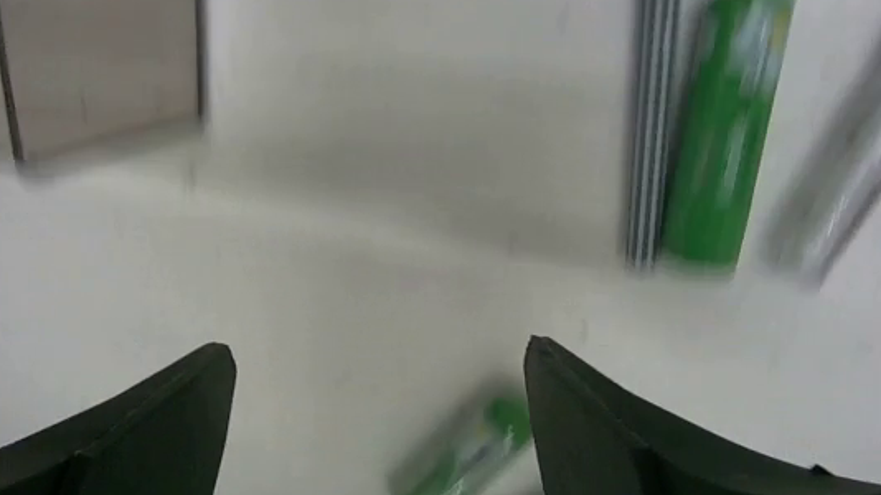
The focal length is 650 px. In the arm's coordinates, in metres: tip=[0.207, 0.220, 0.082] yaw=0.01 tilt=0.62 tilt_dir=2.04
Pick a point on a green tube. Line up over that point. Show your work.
Green tube: pixel (751, 9)
Going straight down, the gripper lands at: (442, 273)
Offset right in the picture ≈ 0.074 m
Offset up in the picture ≈ 0.073 m
Picture right, in the arm's axes = (cos(yaw), sin(yaw)) = (cos(0.01), sin(0.01)) = (1.000, 0.010)
Picture up, in the arm's axes = (-sin(yaw), cos(yaw)) = (-0.010, 1.000)
Move = offset right × picture right + offset up × picture up = 0.074 × (1.000, 0.010) + 0.073 × (-0.010, 1.000) = (0.073, 0.074) m
Goal = tip + move = (0.207, 0.220) + (0.073, 0.074) = (0.280, 0.294) m
Length of the move = √(0.073² + 0.074²) = 0.104 m
Already lined up (within 0.02 m)? 0.104 ≥ 0.02, so no
